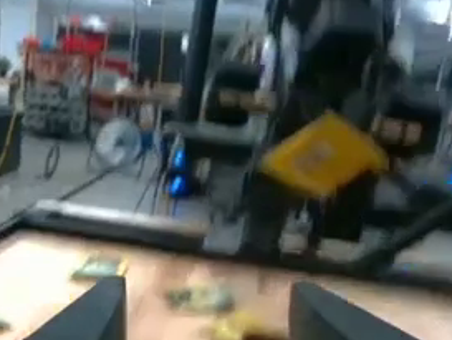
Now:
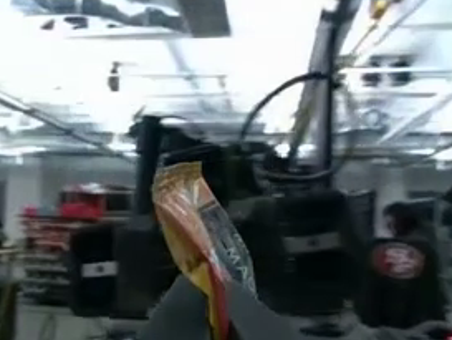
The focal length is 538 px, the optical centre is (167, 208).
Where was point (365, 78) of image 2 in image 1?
out of view
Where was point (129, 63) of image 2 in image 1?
out of view
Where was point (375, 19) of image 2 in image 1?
out of view
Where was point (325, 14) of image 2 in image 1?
out of view
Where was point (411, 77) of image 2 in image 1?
out of view
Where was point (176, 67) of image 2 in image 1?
out of view
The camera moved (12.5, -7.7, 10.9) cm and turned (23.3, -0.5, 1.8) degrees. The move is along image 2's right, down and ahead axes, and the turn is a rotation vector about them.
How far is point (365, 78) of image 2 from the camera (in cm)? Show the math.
Match in image 1: out of view, so can't triangulate
Depth ≈ 445.4 cm
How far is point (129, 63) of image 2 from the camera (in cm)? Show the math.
Match in image 1: out of view, so can't triangulate
Depth ≈ 513.2 cm
